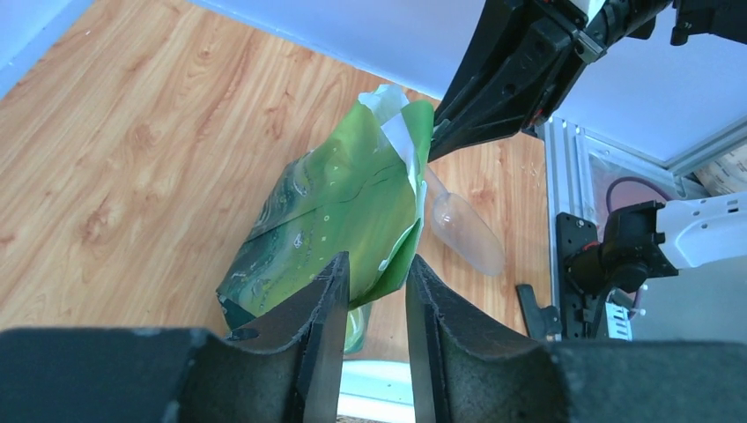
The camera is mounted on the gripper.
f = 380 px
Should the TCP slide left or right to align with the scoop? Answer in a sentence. It's right for the scoop.
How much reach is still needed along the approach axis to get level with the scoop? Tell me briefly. Around 23.1 cm to go.
